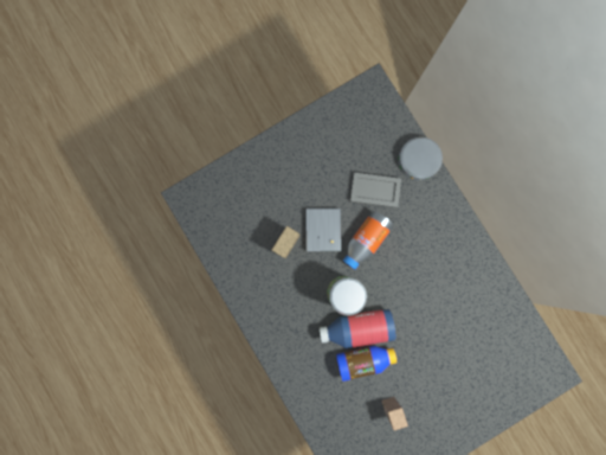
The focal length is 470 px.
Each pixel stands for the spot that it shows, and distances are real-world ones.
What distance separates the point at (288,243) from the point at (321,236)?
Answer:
89 millimetres
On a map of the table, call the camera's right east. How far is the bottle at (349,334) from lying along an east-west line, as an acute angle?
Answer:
8°
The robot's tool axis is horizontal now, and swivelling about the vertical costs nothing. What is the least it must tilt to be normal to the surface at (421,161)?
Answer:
90°
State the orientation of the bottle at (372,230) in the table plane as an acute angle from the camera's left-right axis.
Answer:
54°
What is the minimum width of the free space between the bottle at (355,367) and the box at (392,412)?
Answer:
60 millimetres
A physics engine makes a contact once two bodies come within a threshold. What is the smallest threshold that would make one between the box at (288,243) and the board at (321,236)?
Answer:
14 millimetres
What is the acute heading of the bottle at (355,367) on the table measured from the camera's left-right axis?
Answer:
13°
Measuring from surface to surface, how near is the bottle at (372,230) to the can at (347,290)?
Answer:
19 millimetres
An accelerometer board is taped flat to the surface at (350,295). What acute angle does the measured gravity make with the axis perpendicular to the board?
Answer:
0°
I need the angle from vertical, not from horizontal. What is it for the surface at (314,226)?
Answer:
90°
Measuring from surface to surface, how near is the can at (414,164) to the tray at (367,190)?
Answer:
14 millimetres
